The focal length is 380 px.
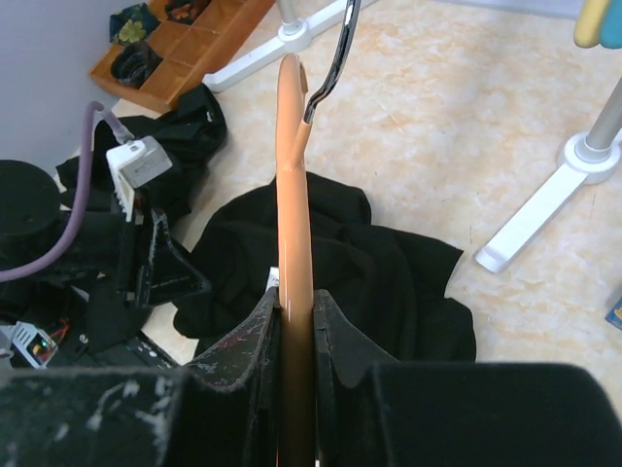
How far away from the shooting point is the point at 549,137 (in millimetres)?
484

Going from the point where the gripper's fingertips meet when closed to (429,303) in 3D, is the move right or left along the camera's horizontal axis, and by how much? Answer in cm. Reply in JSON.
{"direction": "right", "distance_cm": 13.6}

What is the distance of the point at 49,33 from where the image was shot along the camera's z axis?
694 mm

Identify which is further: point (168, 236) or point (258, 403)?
point (168, 236)

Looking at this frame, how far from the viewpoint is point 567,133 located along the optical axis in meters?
0.479

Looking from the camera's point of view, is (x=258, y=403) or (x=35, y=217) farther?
(x=35, y=217)

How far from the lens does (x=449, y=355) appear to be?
0.380m

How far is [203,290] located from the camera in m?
0.426

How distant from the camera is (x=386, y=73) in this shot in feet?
1.984

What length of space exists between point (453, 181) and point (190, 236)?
0.388 metres

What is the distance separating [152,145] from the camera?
1.136 ft

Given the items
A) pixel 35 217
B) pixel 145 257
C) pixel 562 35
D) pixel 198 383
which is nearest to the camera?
pixel 198 383

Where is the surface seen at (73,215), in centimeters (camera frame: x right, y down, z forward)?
(-19.1, -1.7, 30.3)

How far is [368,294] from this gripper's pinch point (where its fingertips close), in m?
0.281

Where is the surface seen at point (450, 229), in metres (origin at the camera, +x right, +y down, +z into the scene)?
(0.174, -0.009, 0.473)

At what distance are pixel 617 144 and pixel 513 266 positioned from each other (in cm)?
19.4

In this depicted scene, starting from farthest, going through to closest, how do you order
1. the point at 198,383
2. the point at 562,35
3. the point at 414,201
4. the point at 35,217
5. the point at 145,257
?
the point at 562,35, the point at 414,201, the point at 145,257, the point at 35,217, the point at 198,383

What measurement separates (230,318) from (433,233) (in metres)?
0.269

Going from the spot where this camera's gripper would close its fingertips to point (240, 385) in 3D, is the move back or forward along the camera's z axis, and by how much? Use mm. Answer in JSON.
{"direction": "back", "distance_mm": 114}

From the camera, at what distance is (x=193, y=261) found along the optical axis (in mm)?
445

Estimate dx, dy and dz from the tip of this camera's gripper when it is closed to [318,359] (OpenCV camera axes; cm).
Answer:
(0.5, 0.5, -7.2)

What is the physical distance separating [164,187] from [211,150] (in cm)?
11.7

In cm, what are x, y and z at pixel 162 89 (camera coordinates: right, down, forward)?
(-27.9, -27.6, 71.3)

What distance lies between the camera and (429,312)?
417mm

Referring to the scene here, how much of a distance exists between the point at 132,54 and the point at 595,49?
0.766m

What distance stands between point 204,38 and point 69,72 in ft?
0.918
